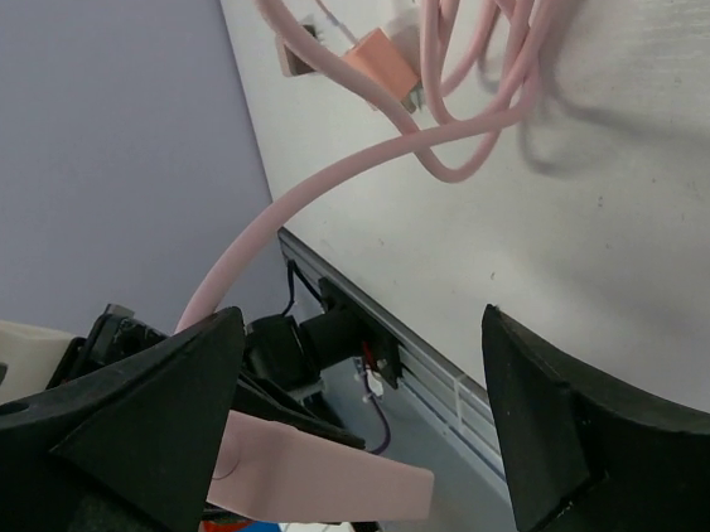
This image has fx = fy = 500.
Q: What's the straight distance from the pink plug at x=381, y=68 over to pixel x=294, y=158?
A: 34.5 centimetres
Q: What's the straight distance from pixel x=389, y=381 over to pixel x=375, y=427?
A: 20.7 centimetres
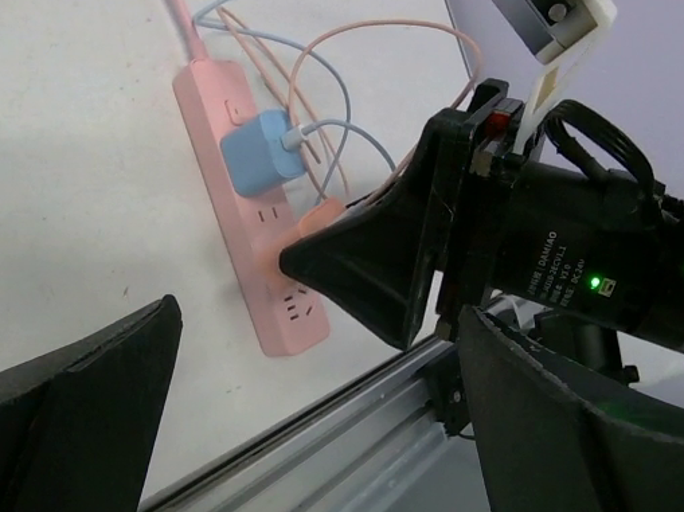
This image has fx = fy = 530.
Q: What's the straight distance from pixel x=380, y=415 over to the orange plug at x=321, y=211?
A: 22.3 centimetres
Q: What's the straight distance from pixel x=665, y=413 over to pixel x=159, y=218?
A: 29.4 centimetres
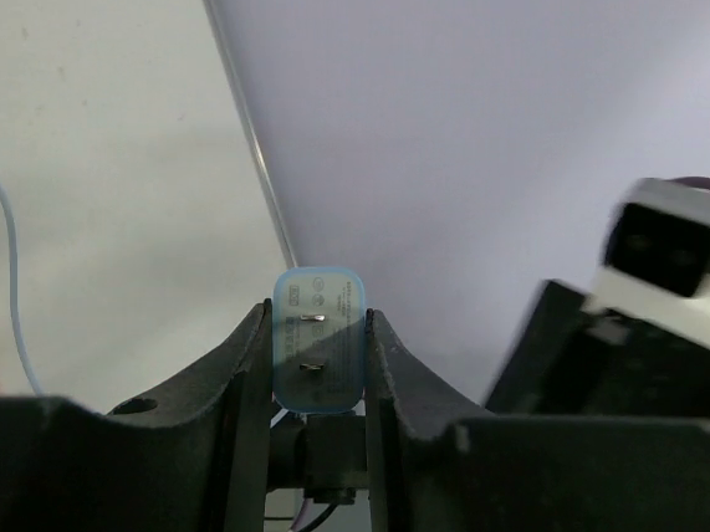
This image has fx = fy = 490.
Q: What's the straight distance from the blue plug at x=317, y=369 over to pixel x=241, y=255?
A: 47.6 centimetres
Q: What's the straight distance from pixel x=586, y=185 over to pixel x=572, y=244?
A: 7.9 centimetres
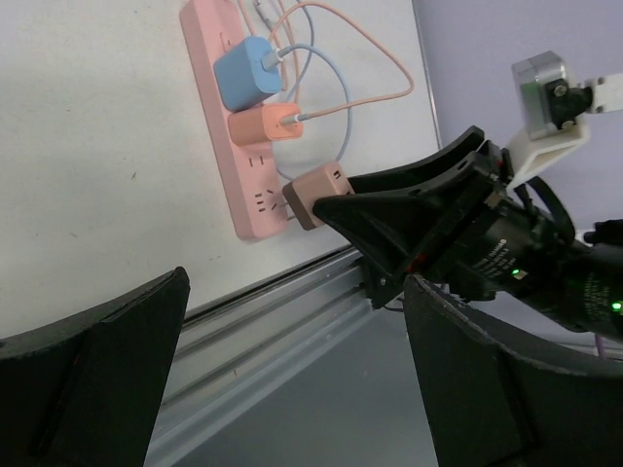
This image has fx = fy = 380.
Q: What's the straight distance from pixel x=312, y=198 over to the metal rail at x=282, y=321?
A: 14.3 centimetres
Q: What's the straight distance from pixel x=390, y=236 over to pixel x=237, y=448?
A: 22.3 centimetres
